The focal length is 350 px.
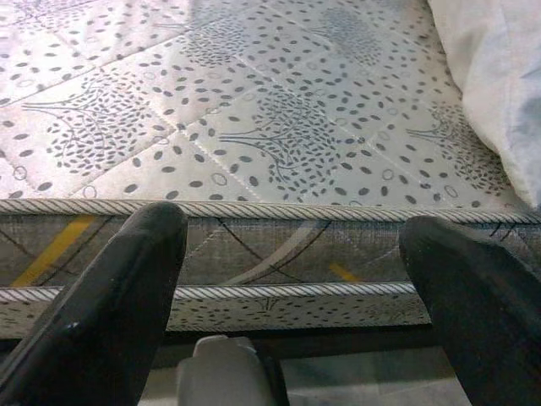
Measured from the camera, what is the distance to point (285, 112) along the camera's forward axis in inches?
11.36

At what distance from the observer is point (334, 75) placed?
329 millimetres

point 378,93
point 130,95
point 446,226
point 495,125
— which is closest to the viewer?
point 446,226

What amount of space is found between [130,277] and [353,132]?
9.86 inches

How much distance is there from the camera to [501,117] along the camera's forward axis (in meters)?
0.236

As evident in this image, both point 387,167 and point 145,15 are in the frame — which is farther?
point 145,15

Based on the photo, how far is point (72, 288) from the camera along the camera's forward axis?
2.48 inches

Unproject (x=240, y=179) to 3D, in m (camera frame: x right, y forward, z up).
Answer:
(-0.024, 0.244, 0.017)

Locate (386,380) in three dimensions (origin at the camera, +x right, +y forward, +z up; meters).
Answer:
(0.192, 0.592, -0.303)

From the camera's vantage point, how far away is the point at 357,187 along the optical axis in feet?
0.832

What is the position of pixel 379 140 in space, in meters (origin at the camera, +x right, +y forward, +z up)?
(0.086, 0.284, 0.052)

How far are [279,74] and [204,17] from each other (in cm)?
11.6

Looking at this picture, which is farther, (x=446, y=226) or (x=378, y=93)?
(x=378, y=93)

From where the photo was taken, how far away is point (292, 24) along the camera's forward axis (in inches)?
14.75

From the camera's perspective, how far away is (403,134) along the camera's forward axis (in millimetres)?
294

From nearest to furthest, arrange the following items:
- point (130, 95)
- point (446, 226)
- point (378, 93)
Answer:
point (446, 226), point (130, 95), point (378, 93)

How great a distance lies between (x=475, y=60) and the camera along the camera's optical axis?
0.883 ft

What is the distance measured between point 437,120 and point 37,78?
348 millimetres

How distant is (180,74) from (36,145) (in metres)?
0.127

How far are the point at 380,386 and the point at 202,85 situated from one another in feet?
1.836

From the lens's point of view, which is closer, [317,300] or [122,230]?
[122,230]

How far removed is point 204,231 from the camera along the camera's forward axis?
0.228 metres

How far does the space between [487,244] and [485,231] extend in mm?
211
